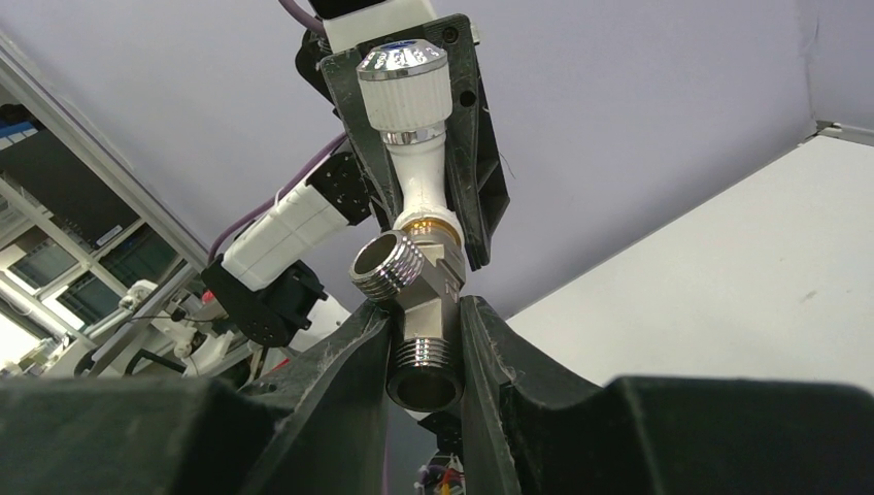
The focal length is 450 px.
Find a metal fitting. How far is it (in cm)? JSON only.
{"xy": [408, 267], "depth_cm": 12.4}
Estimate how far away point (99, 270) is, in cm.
230.9
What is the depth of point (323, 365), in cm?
8.3
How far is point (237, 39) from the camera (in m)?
0.60
